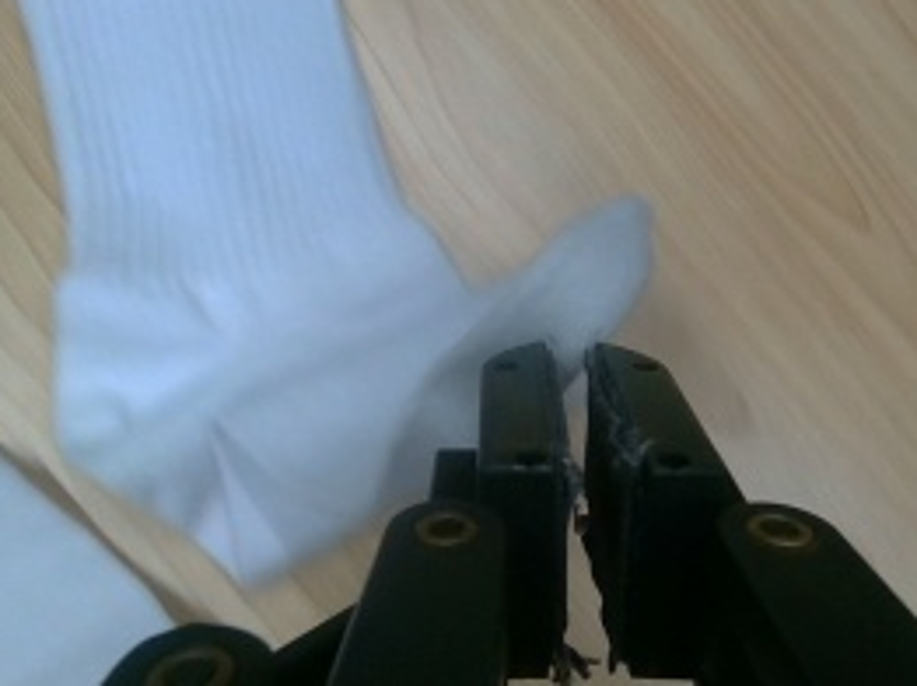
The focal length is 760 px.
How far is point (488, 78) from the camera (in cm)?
19.0
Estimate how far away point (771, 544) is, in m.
0.070
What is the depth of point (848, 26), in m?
0.210
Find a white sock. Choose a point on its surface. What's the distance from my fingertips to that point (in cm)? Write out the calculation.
Where the fingertips would meet: pixel (552, 421), depth ≈ 11.2 cm
White sock: pixel (278, 334), depth ≈ 17.1 cm
Ahead = object depth - fingertip depth = 17.1 - 11.2 = 5.9 cm
Right of the fingertips ≈ -5.7 cm
Down from the fingertips ≈ -1.6 cm
Straight-line distance = sqrt(ahead^2 + right^2 + down^2) = sqrt(5.9^2 + (-5.7)^2 + (-1.6)^2) = 8.4 cm
